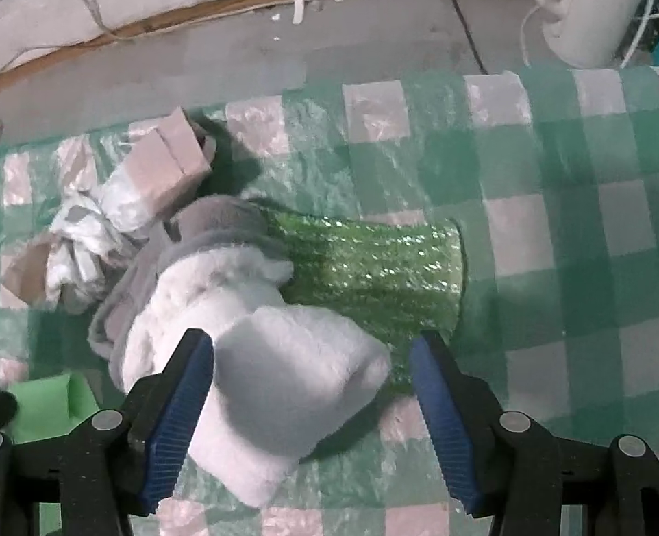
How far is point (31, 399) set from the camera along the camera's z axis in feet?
0.647

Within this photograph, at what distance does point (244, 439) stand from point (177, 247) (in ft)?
0.263

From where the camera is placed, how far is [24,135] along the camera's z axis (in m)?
0.764

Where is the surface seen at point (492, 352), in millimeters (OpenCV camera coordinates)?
(74, 39, 181)

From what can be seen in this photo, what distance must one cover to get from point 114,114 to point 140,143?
66.7 cm

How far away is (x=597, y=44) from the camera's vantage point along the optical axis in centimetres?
49.8

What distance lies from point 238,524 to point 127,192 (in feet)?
0.562

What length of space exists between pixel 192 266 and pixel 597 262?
7.15 inches

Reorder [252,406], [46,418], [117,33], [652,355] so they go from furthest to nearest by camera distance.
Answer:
[117,33], [46,418], [652,355], [252,406]

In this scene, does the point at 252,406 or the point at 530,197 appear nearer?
the point at 252,406

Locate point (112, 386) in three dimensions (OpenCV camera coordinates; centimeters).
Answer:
(-11.9, 6.8, 20.7)

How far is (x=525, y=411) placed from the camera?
17.3 cm

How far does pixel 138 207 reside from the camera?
172 millimetres

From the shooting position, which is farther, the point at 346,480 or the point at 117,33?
the point at 117,33

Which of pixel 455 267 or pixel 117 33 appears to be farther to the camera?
pixel 117 33

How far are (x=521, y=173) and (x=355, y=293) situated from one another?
97 millimetres

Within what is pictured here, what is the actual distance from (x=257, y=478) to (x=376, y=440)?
6.7cm

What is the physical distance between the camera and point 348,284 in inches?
7.56

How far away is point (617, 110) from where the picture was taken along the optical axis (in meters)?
0.170

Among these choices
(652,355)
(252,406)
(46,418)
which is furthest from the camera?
(46,418)

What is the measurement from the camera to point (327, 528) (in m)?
0.179

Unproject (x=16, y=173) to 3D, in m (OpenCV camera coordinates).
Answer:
(-0.211, -0.059, 0.224)

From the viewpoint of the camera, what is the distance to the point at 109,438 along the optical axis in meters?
0.069
